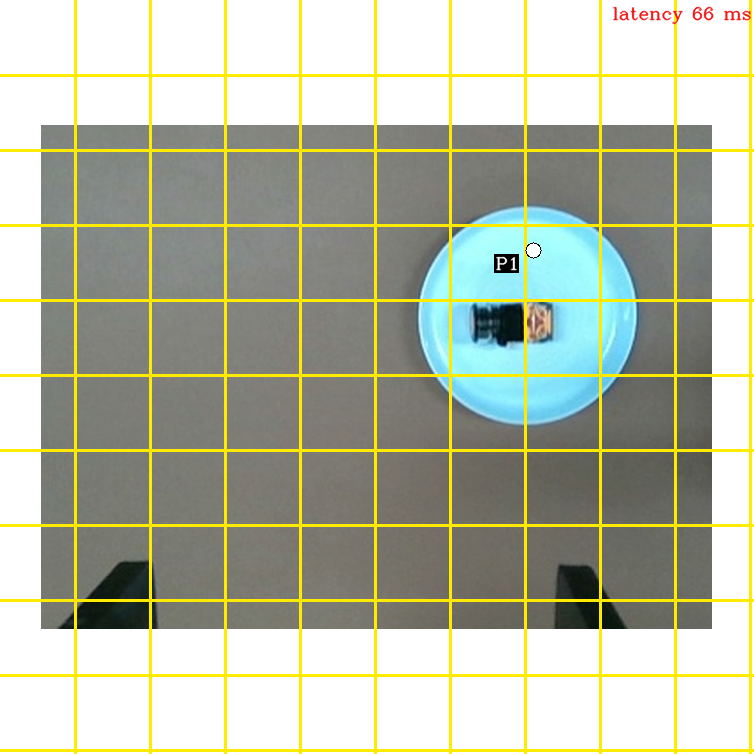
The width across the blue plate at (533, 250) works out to 18.7 cm.
